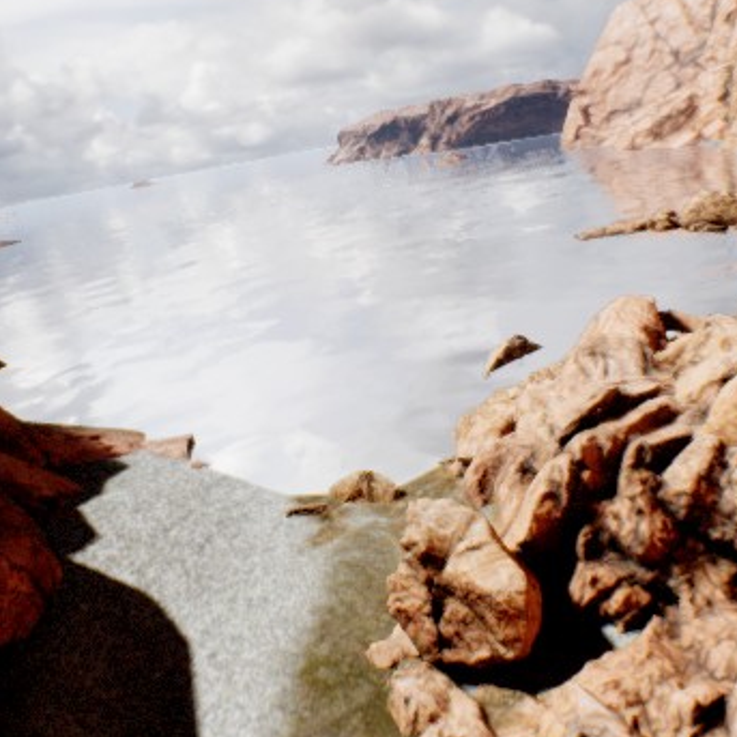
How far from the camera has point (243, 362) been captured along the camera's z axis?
134ft

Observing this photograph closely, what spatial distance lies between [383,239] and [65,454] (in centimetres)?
5072

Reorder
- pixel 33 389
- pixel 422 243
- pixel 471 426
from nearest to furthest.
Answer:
pixel 471 426 → pixel 33 389 → pixel 422 243

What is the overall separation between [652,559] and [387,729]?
6574 millimetres

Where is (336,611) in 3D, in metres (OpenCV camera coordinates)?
(-0.88, 5.77, 17.76)

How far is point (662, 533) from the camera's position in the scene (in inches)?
630

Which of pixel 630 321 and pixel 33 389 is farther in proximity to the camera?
pixel 33 389

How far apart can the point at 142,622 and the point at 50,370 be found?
33.0 metres

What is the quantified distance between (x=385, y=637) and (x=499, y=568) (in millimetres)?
3413

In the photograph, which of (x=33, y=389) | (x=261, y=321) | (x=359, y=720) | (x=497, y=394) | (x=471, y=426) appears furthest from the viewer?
(x=261, y=321)

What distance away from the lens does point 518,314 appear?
41.3 metres

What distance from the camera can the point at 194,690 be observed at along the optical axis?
51.0 feet

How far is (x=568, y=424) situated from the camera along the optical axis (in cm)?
1728

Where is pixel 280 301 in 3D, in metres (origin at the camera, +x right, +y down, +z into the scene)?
(-7.09, -5.53, 53.79)

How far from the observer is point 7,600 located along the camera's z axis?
54.0ft

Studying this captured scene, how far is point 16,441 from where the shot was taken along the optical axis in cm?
2658

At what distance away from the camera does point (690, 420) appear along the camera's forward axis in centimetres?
1684

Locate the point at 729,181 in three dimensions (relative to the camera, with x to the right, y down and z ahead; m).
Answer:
(36.74, -19.68, 72.26)

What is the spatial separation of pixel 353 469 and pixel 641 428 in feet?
40.0

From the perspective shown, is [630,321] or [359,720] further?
[630,321]

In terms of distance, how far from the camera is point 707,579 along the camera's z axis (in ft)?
51.8

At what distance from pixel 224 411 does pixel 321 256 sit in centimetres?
3819

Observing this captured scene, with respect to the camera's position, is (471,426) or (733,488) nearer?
(733,488)
